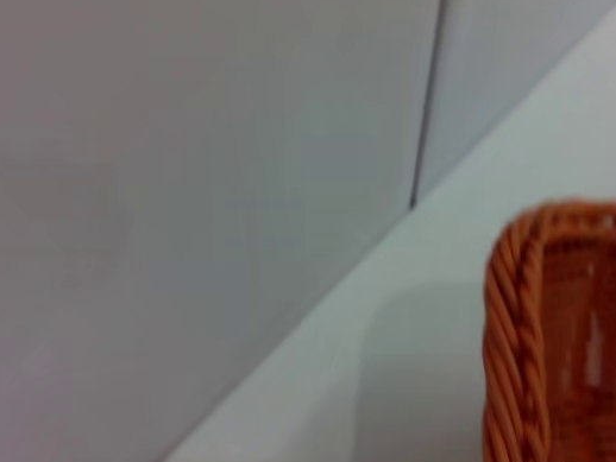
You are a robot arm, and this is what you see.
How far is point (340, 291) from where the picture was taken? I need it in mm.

338 mm.

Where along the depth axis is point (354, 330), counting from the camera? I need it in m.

0.32 m.

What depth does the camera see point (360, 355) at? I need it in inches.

12 in.

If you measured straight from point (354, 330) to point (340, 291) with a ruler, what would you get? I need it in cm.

2 cm.

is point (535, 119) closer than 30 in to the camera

Yes.

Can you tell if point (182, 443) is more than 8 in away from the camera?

Yes.

